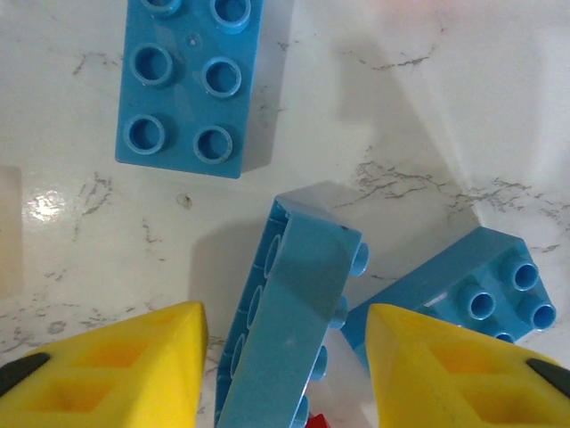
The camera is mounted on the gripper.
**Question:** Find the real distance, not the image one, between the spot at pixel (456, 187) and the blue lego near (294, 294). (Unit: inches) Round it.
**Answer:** approx. 3 in

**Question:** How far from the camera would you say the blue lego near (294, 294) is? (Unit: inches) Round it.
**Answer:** approx. 3 in

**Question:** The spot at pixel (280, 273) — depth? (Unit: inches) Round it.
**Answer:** approx. 3 in

